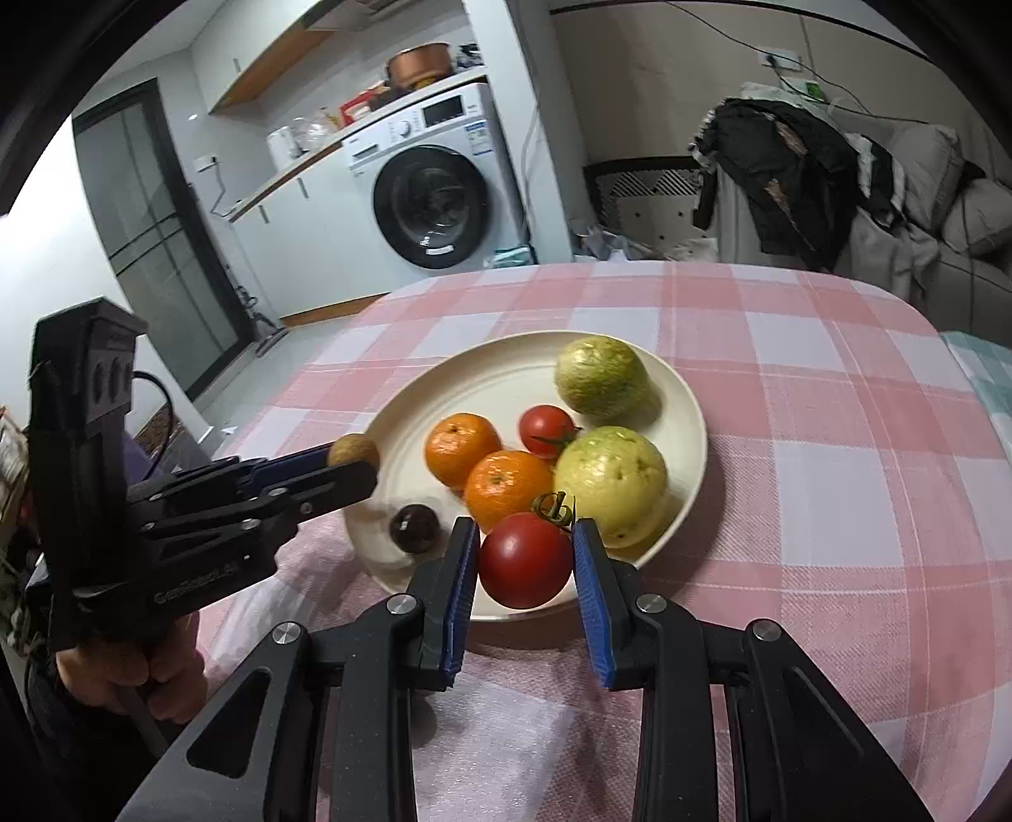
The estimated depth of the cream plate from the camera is two hundred seventy-six millimetres.
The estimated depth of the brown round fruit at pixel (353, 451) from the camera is one hundred seventy-three millimetres.
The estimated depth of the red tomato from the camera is two hundred one millimetres.
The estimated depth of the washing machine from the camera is one thousand two hundred sixty-six millimetres.
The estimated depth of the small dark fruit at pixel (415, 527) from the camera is one hundred seventy-nine millimetres.
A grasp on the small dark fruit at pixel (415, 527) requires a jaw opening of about twenty-five millimetres.
